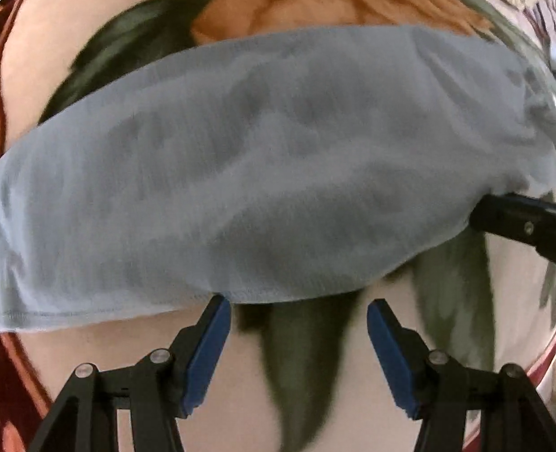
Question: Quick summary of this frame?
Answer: A grey piece of fabric lies on a patterned cloth with black gripper fingers around it.

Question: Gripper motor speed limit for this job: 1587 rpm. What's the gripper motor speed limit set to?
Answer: 1587 rpm

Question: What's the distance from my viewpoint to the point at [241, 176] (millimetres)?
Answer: 144

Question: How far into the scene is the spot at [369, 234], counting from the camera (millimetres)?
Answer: 132

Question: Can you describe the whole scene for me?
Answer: A plain grey cloth is spread across a beige textile printed with large green and orange-brown shapes. Black gripper parts come in from the bottom, and another black piece at the right edge is against the grey cloth.

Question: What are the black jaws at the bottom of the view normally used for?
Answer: gripping and holding objects

